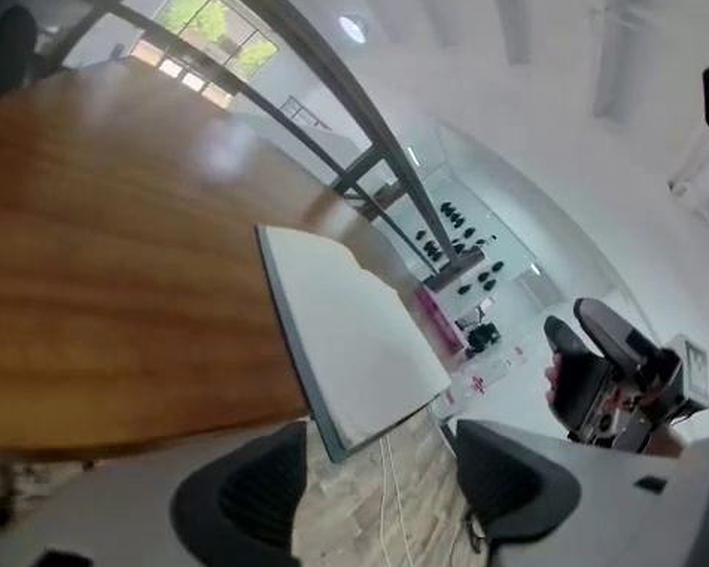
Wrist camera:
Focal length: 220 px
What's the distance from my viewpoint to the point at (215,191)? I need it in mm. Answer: 201mm
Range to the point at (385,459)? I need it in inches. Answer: 40.2in
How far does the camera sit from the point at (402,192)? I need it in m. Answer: 2.777m
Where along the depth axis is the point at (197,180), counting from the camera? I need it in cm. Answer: 18.8cm
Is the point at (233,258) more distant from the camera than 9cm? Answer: Yes
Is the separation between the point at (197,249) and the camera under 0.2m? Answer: Yes
